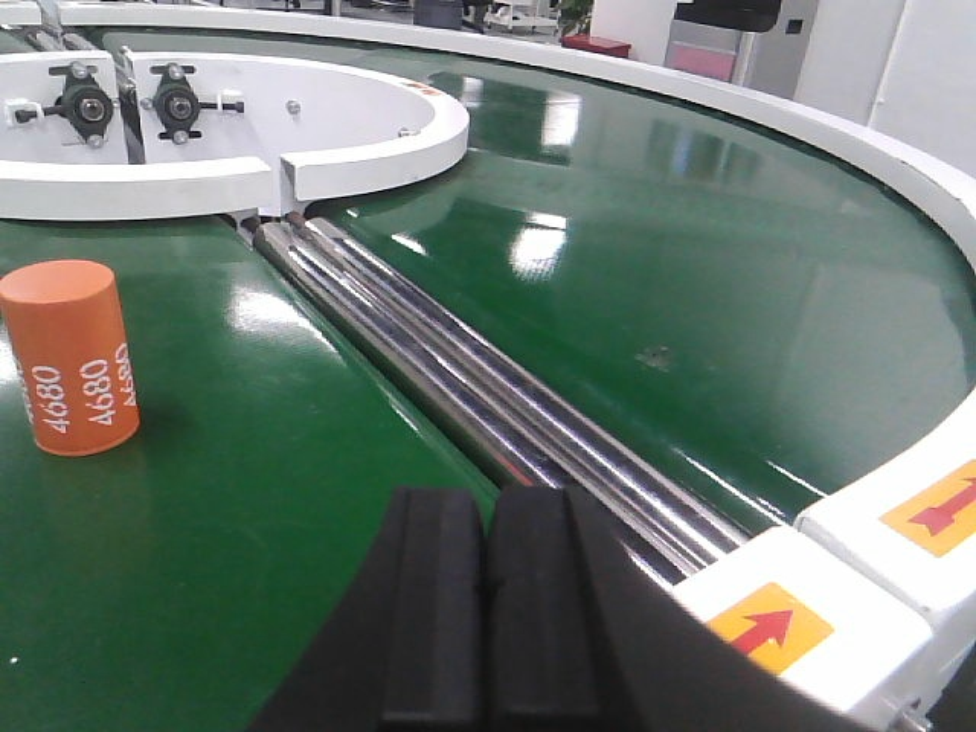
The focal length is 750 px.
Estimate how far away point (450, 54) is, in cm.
148.7
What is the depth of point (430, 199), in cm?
70.9
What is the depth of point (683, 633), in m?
0.08
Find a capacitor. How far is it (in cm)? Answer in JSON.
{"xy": [69, 359], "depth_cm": 32.1}
